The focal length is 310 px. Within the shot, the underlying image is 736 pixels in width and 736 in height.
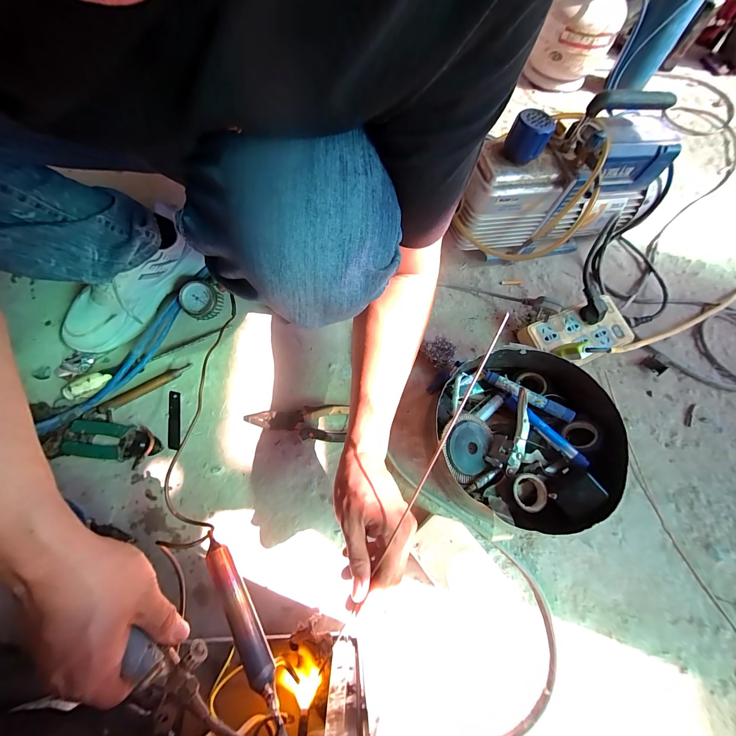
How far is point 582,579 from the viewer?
0.420 meters

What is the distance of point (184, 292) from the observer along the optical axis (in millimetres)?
531

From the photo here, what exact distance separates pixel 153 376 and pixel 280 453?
0.850ft

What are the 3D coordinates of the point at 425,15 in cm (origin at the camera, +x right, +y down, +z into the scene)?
(2.7, -16.8, 14.8)

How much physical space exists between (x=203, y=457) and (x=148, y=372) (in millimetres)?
183

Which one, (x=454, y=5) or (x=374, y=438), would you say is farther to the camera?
(x=374, y=438)

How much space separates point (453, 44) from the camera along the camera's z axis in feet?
0.521

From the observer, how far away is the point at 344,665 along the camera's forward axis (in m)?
0.299

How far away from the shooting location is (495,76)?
186 millimetres

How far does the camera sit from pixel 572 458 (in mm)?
421

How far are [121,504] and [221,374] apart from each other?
222 millimetres

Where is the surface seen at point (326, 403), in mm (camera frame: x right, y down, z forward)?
(-68, 57, 501)

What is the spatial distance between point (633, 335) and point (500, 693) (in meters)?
0.564

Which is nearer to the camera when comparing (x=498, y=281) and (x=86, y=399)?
(x=86, y=399)

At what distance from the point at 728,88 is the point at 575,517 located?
4.435ft

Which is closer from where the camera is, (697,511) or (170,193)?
(697,511)

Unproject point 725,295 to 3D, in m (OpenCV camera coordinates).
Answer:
(0.700, -0.141, 0.608)

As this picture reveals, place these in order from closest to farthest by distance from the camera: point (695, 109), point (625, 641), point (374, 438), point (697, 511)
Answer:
point (374, 438), point (625, 641), point (697, 511), point (695, 109)

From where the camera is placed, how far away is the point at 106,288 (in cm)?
48.0

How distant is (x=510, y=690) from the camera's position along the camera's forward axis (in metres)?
0.371

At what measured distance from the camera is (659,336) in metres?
0.542

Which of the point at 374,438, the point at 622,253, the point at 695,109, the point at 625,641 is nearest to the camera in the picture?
the point at 374,438

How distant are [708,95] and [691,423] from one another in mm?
986
